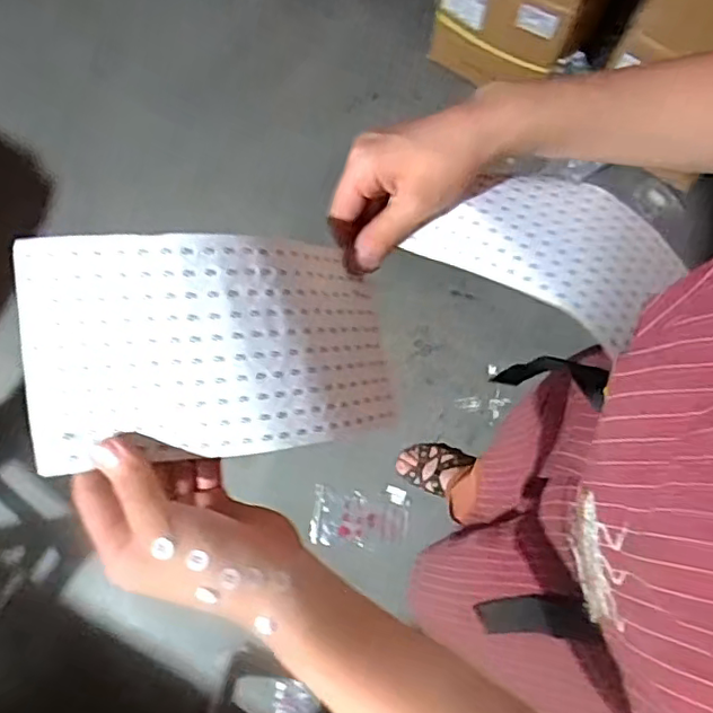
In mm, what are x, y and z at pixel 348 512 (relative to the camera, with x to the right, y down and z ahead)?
(-17, 323, 1330)

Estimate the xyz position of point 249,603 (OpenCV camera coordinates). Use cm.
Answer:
(-5.3, 12.3, 32.0)

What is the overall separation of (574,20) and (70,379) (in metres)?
1.313

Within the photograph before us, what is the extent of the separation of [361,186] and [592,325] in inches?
6.84

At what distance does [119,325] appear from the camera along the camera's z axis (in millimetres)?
343

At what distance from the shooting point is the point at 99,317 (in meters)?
0.341

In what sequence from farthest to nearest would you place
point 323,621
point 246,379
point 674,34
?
point 674,34 > point 246,379 > point 323,621

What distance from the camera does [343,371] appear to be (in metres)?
0.413

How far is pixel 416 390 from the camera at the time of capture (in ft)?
4.414

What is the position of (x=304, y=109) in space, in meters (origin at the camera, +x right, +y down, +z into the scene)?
(-0.137, -0.647, 1.689)

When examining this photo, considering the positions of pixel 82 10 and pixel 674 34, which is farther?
pixel 82 10

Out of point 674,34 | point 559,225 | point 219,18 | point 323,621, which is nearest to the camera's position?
point 323,621

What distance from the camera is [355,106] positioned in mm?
1695

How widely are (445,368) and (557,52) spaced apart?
0.714 m

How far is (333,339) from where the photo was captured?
40.9cm

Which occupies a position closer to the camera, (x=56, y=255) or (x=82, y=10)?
(x=56, y=255)

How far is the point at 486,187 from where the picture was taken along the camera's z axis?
0.452 m

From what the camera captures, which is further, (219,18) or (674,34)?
(219,18)

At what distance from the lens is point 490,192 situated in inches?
17.46

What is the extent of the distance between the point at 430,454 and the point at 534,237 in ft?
3.131

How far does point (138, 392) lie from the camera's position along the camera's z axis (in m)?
0.349

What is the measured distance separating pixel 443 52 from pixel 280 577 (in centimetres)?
147.2

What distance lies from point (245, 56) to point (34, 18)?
1.951 ft
